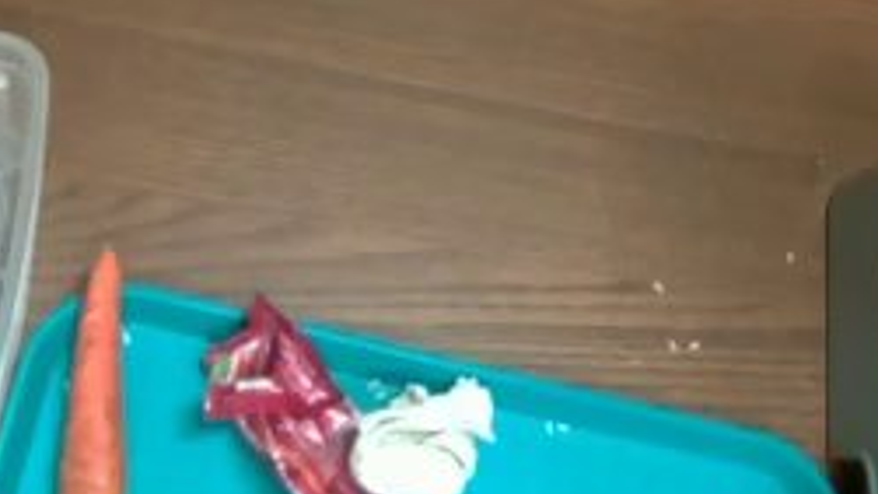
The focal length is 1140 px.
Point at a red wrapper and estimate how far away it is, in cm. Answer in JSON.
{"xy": [278, 397], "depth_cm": 51.0}
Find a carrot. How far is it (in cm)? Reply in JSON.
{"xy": [92, 478], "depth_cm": 48.0}
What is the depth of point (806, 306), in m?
0.63
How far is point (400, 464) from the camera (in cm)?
50.8
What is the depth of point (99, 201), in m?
0.56
